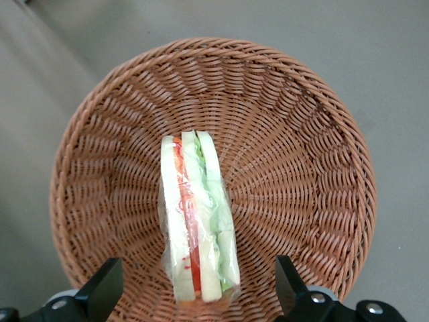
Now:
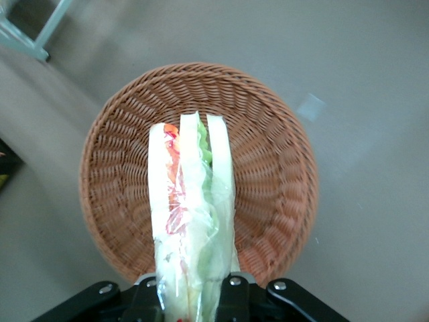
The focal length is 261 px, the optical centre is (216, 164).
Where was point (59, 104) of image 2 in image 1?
[35, 65]
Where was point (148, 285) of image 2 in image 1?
on the gripper
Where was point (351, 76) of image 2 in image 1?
[407, 97]
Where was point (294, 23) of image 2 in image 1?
[353, 25]
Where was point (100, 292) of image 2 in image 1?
on the gripper
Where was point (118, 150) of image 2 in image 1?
[114, 139]
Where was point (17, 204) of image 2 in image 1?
out of view
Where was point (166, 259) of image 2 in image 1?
moved
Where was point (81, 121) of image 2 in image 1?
[64, 93]
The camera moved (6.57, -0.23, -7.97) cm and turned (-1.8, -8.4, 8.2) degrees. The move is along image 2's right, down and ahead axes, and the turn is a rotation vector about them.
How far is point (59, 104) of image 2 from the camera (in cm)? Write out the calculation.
Same point in image 1: (35, 65)
Lens distortion: small
Corrected for the turn = (35, 65) rotated by (1.8, 8.4, -8.2) degrees = (74, 87)
Shift in y = 87 − 104 = -17 px
Pixels from centre = 87 − 164 = -77 px
Depth = (focal length × move down − pixels from centre × move ahead) / shift = (261 × (-0.23) − (-77) × (-7.97)) / (-17) = (-60.03 − 613.69) / (-17) = -673.72 / (-17) = 39.6 cm
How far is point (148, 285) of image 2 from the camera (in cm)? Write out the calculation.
Same point in image 1: it moves with the camera, so can't triangulate
Estimated depth ≈ 11.3 cm
